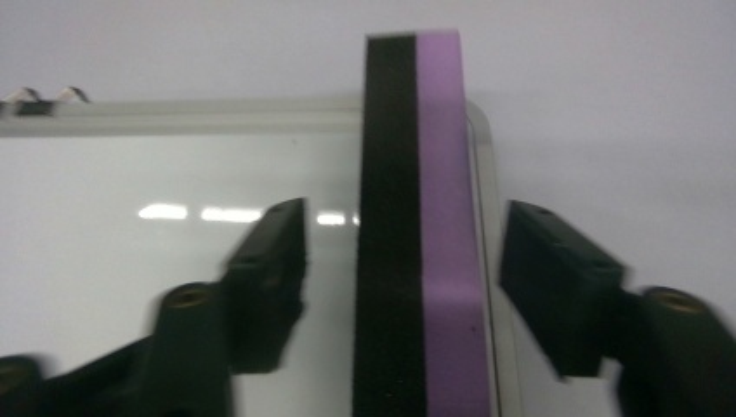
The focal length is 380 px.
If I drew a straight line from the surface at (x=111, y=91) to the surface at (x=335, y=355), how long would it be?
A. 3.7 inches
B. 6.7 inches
B
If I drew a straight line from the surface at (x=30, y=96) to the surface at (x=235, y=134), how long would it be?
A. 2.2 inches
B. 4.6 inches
B
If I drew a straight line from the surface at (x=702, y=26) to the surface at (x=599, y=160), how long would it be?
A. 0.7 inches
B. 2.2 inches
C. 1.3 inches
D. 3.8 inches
D
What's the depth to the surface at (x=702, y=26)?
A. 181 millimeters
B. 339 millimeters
A
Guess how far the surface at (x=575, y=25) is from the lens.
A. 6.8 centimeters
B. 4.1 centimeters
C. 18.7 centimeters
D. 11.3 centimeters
C
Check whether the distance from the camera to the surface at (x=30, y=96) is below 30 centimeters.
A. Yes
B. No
A
